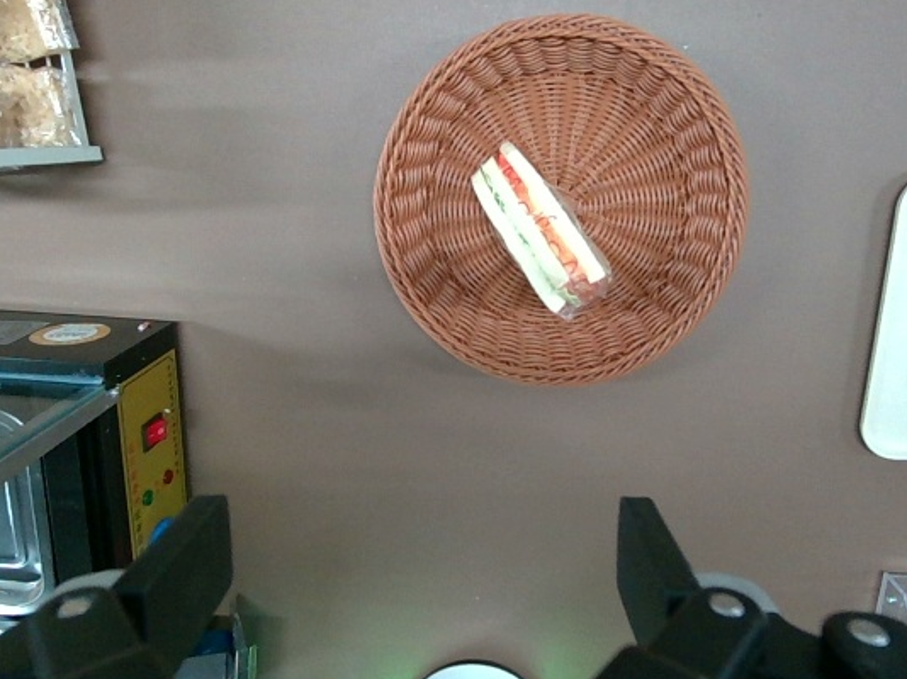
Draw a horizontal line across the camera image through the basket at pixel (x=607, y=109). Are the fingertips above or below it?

below

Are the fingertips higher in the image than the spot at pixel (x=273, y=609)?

yes

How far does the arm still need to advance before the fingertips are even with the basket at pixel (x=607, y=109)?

about 399 millimetres

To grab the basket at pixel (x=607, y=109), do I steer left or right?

right

